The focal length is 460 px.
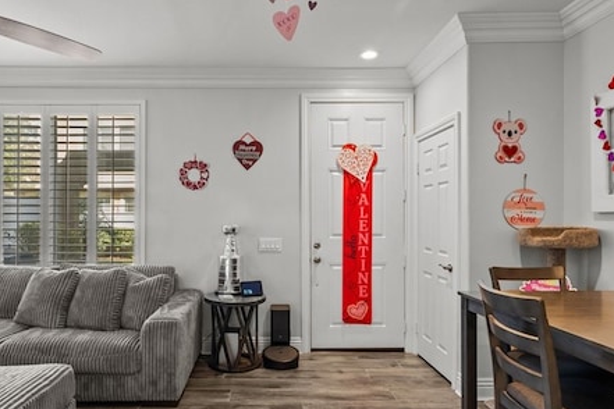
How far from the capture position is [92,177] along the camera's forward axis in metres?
4.00

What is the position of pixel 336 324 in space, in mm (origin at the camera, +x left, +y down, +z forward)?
(-256, 1113, 4260)

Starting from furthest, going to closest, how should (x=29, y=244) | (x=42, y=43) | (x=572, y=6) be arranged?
(x=29, y=244) → (x=572, y=6) → (x=42, y=43)

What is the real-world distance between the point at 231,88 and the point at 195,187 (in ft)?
3.19

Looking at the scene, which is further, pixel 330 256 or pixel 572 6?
pixel 330 256

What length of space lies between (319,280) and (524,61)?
236cm

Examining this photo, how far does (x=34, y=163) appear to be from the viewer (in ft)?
12.9

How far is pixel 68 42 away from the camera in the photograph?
2487 mm

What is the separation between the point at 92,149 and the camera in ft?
13.2

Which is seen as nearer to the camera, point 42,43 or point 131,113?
point 42,43

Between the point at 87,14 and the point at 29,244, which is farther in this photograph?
the point at 29,244

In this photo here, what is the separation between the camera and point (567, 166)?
3.27 m

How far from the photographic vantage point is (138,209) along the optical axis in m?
4.04

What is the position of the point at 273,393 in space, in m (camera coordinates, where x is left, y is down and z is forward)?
(0.25, 1.34, 3.23)

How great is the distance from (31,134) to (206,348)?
8.26ft

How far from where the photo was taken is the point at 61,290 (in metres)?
3.27

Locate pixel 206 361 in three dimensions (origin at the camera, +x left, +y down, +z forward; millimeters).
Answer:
(872, 1352, 3868)

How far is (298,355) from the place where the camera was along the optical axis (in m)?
3.88

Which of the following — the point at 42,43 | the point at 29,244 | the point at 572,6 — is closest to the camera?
the point at 42,43

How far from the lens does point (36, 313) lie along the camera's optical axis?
3195mm

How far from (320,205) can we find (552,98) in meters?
1.95

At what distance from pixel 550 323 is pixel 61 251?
12.4 ft

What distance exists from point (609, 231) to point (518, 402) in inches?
63.6
